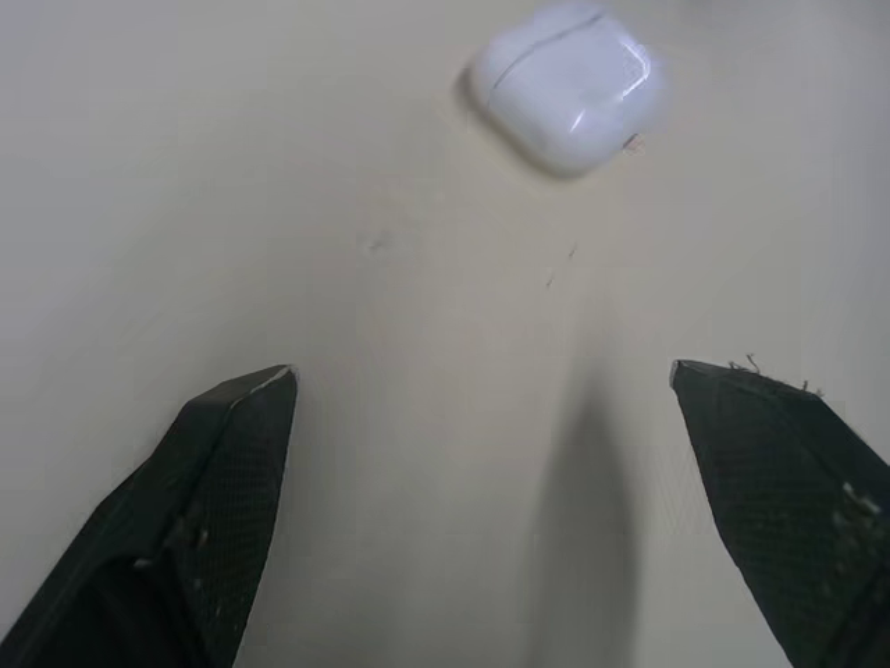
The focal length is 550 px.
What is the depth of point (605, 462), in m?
0.121
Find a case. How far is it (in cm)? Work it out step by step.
Position in the image: (562, 85)
Edge pixels: (511, 29), (626, 144)
Apparent size = sqrt((626 - 511)^2 + (144 - 29)^2) = 163 px
True size: about 4.7 cm
Distance = focal length * true size / apparent size = 550 * 4.7 / 163 = 15.9 cm
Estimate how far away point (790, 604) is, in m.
0.069
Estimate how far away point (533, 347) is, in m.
0.128
